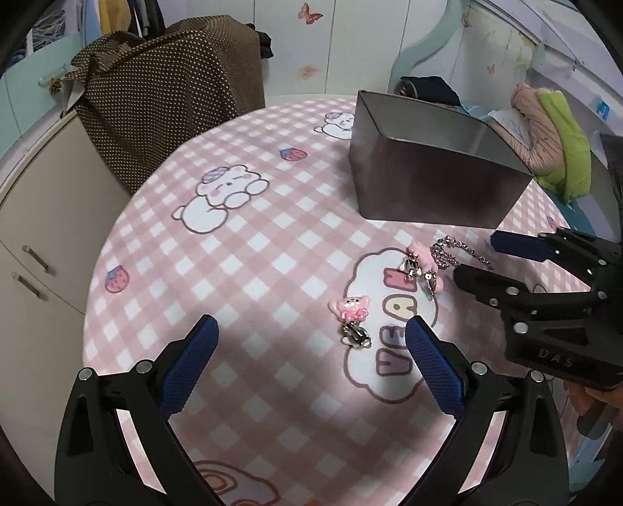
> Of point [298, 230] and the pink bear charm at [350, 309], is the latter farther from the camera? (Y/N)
N.
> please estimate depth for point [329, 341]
12.1 cm.
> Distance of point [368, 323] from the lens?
12.7 cm.
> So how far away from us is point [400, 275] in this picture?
14.6 cm.
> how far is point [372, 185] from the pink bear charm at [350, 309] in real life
7.9 cm.
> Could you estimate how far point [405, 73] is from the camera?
100.9 cm.
